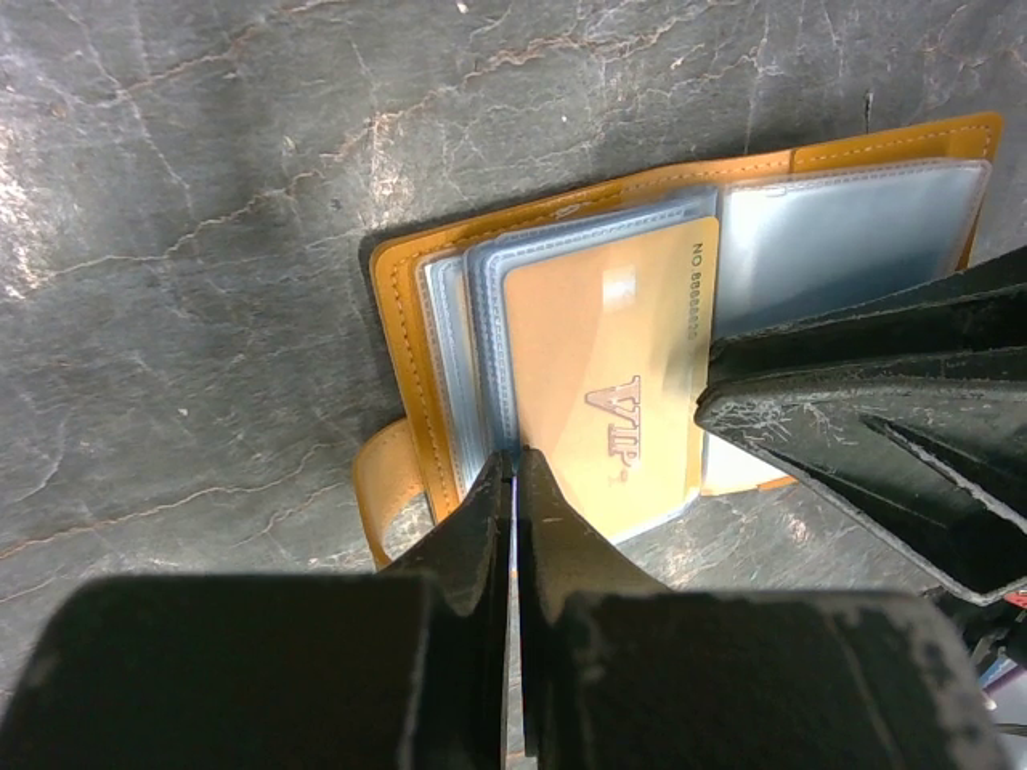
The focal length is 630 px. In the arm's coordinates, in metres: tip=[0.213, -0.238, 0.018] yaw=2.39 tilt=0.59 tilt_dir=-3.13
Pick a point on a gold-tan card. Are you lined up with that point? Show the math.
Gold-tan card: pixel (602, 387)
Where the gripper would land: (492, 443)
Offset right in the picture ≈ 0.023 m
Offset up in the picture ≈ 0.018 m
Picture right, in the arm's axes = (cos(yaw), sin(yaw)) = (cos(2.39), sin(2.39)) = (-0.731, 0.683)
Picture up, in the arm's axes = (-sin(yaw), cos(yaw)) = (-0.683, -0.731)
Move = offset right × picture right + offset up × picture up = 0.023 × (-0.731, 0.683) + 0.018 × (-0.683, -0.731) = (-0.029, 0.003) m
Goal = tip + move = (0.213, -0.238) + (-0.029, 0.003) = (0.184, -0.235) m
Distance to move = √((-0.029)² + 0.003²) = 0.029 m
Lined up (within 0.02 m)? 0.029 ≥ 0.02, so no
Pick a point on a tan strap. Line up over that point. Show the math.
Tan strap: pixel (387, 483)
Where the gripper would land: (492, 443)
Offset right in the picture ≈ -0.028 m
Offset up in the picture ≈ -0.001 m
Picture right, in the arm's axes = (cos(yaw), sin(yaw)) = (cos(2.39), sin(2.39)) = (-0.731, 0.683)
Picture up, in the arm's axes = (-sin(yaw), cos(yaw)) = (-0.683, -0.731)
Move = offset right × picture right + offset up × picture up = -0.028 × (-0.731, 0.683) + (-0.001) × (-0.683, -0.731) = (0.021, -0.018) m
Goal = tip + move = (0.213, -0.238) + (0.021, -0.018) = (0.234, -0.256) m
Distance to move = √(0.021² + (-0.018)²) = 0.028 m
Lined up before the move (within 0.02 m)? 0.028 ≥ 0.02, so no
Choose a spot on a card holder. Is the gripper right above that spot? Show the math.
Card holder: pixel (403, 307)
Where the gripper would land: (492, 443)
Offset right in the picture ≈ -0.021 m
Offset up in the picture ≈ 0.042 m
Picture right, in the arm's axes = (cos(yaw), sin(yaw)) = (cos(2.39), sin(2.39)) = (-0.731, 0.683)
Picture up, in the arm's axes = (-sin(yaw), cos(yaw)) = (-0.683, -0.731)
Move = offset right × picture right + offset up × picture up = -0.021 × (-0.731, 0.683) + 0.042 × (-0.683, -0.731) = (-0.013, -0.045) m
Goal = tip + move = (0.213, -0.238) + (-0.013, -0.045) = (0.200, -0.283) m
Distance to move = √((-0.013)² + (-0.045)²) = 0.047 m
Lined up (within 0.02 m)? 0.047 ≥ 0.02, so no
